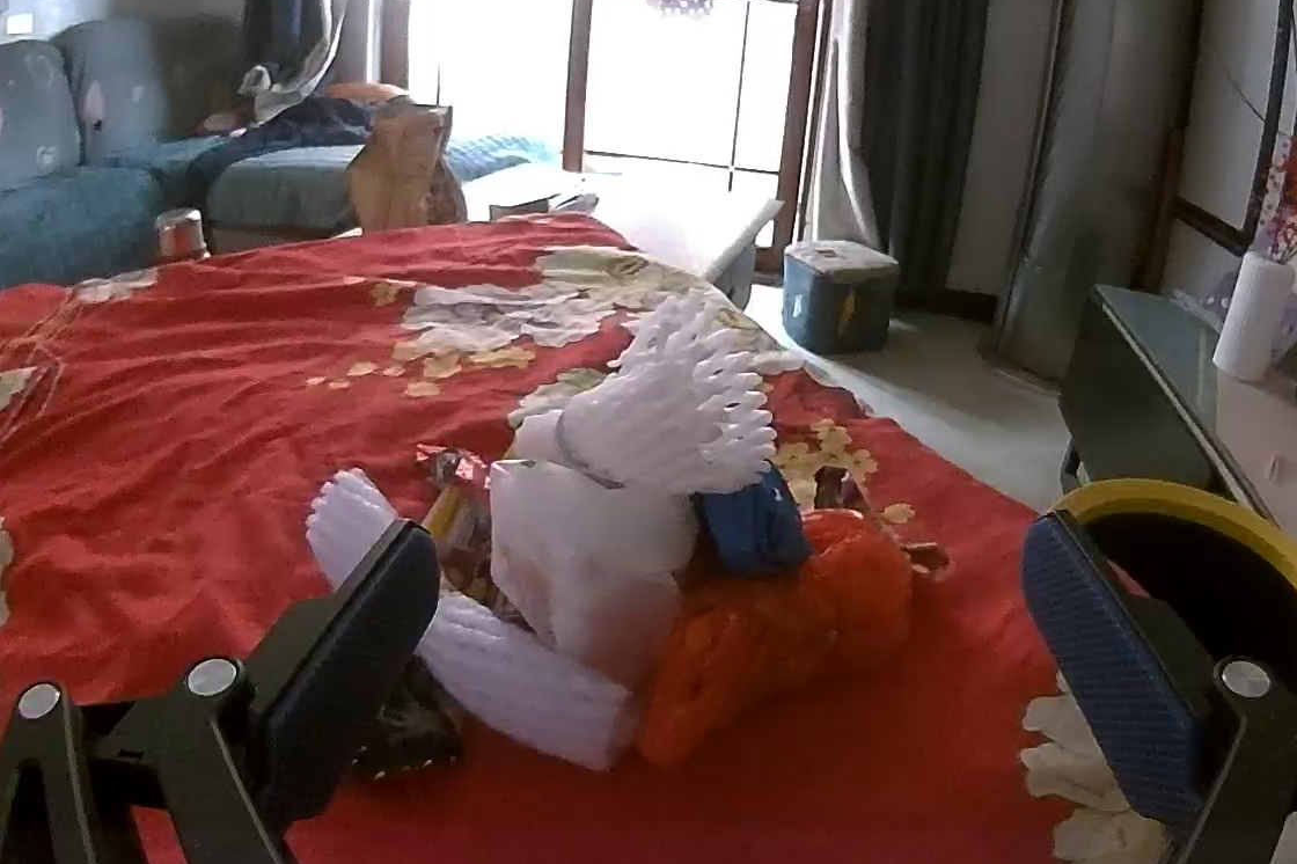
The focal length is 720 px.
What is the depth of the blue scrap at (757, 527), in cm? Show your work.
Actual span ≈ 3.2 cm
Opposite edges: (711, 548), (798, 509)
Span in pixels = sqrt((798 - 711)^2 + (548 - 509)^2) = 95 px
Distance = focal length * actual span / span in pixels = 720 * 3.2 / 95 = 24.3 cm
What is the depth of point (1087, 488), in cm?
47.9
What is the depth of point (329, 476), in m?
0.32
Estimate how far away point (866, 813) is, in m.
0.19
